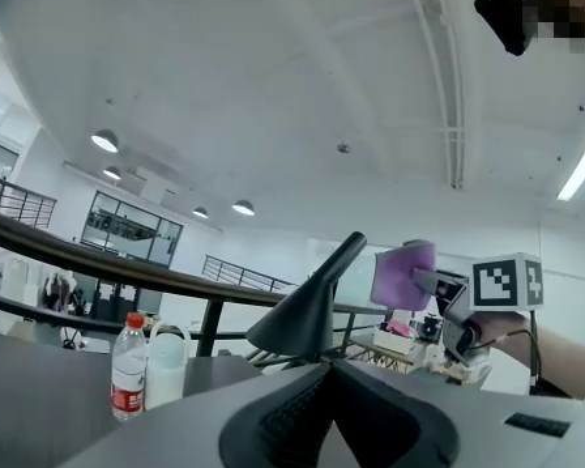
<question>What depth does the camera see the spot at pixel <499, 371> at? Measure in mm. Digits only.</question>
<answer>1359</answer>
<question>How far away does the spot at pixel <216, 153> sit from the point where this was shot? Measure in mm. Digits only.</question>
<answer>4667</answer>
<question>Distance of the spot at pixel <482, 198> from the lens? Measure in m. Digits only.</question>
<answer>2.34</answer>
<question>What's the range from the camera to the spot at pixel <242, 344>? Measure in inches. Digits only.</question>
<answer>106</answer>
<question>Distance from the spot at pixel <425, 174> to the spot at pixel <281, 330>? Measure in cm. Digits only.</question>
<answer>393</answer>
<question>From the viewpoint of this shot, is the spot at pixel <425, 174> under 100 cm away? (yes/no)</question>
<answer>no</answer>
